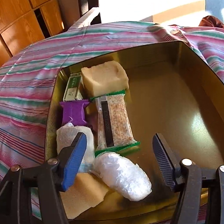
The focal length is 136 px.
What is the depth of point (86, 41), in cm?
41.7
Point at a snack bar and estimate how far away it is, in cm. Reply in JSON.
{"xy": [116, 123], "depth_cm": 19.1}
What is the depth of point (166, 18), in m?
0.770
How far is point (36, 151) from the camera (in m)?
0.205
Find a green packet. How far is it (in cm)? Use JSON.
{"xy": [72, 89], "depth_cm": 24.4}
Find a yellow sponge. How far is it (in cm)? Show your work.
Location: (105, 77)
Endpoints: (82, 84), (126, 73)
Span in the image = sqrt((126 - 82)**2 + (84 - 73)**2) = 45 px
Physical span ~ 8.1 cm
Depth = focal length * physical span / span in the image = 136 * 8.1 / 45 = 24.5 cm
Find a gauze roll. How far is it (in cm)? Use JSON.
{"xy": [67, 138], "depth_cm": 16.6}
